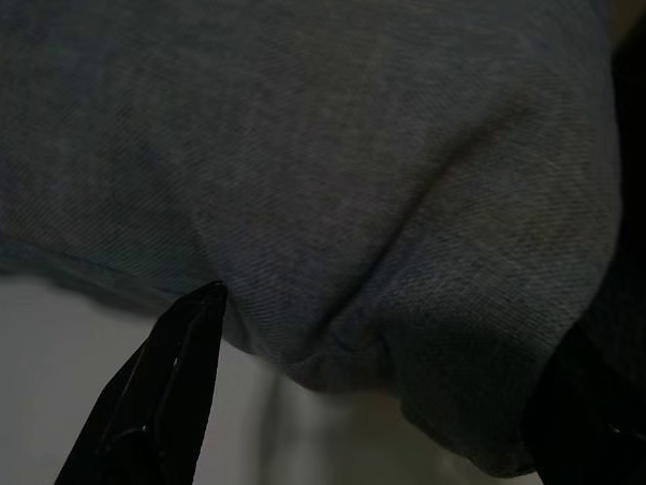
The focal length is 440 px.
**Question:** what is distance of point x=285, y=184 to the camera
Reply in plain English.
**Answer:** About 8.9cm from the camera.

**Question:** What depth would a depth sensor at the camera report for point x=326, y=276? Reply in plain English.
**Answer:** About 9.1cm.

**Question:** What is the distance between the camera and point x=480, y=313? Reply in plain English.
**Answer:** 7.8cm from the camera.

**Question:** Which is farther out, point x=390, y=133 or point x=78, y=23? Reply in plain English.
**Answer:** Point x=78, y=23, I'd say.

